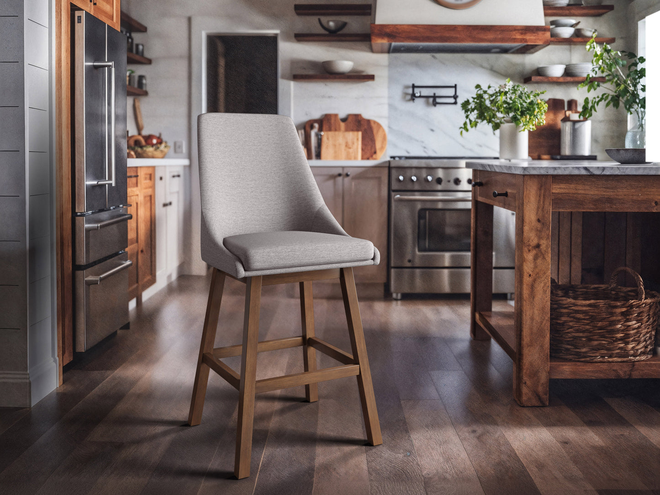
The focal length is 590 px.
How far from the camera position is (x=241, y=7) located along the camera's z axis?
4.50 m

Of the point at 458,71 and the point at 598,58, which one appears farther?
the point at 458,71

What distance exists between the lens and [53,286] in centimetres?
214

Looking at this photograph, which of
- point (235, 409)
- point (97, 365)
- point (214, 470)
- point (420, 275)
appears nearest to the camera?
point (214, 470)

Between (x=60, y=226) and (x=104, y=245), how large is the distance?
33 cm

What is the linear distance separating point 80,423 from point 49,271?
1.93 ft

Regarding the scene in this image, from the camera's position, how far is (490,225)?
279 cm

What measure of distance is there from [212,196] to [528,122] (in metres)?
1.86

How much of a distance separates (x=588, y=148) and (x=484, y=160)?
3.11 ft

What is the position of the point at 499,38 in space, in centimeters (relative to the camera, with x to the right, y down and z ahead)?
(110, -135, 383)

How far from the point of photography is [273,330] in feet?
9.58

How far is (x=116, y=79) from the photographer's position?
2615 mm

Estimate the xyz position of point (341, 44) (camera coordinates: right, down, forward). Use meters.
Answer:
(0.09, -1.52, 4.46)

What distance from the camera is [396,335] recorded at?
2.88 meters

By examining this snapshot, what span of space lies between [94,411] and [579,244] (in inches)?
86.2

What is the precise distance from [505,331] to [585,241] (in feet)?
2.27

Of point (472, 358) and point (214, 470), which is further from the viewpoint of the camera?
point (472, 358)

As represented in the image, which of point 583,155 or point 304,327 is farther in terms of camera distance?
point 583,155

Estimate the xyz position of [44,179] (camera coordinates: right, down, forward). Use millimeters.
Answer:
(-990, -237, 2061)

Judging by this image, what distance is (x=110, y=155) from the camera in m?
2.54

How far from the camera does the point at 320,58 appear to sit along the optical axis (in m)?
4.50

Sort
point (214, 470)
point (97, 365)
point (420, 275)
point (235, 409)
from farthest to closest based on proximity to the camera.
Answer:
point (420, 275), point (97, 365), point (235, 409), point (214, 470)

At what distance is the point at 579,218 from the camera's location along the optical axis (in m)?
2.77
